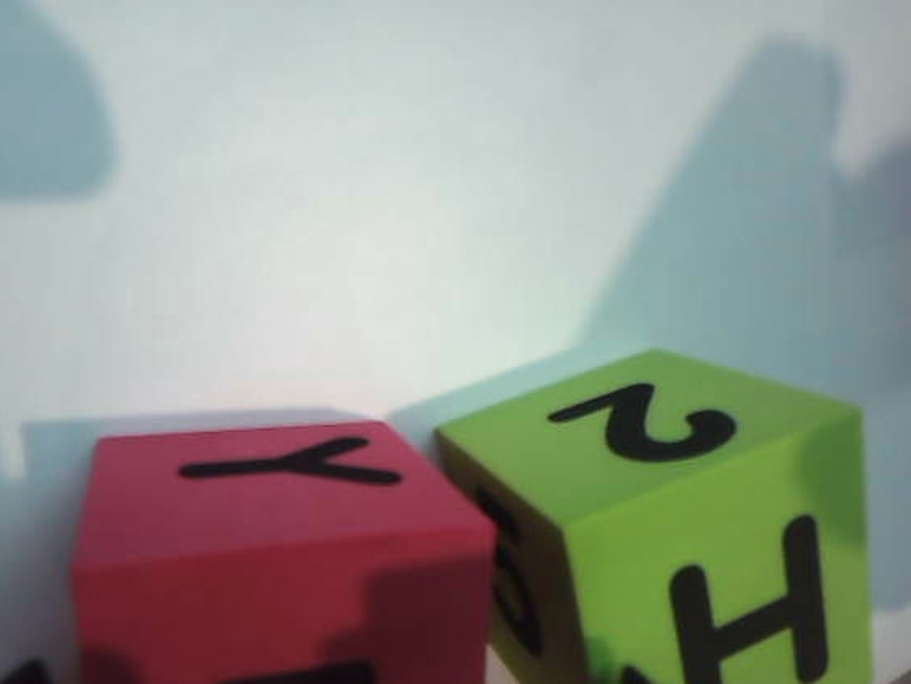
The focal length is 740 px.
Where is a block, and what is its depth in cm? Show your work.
Position in the image: (280, 585)
Edge pixels: (76, 602), (488, 602)
Span in the image = 488 - 76 = 412 px
Actual span ≈ 4.8 cm
Distance = focal length × actual span / span in the image = 740 × 4.8 / 412 = 8.6 cm
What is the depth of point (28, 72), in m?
0.111
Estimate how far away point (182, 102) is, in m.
0.118
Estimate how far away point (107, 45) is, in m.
0.113
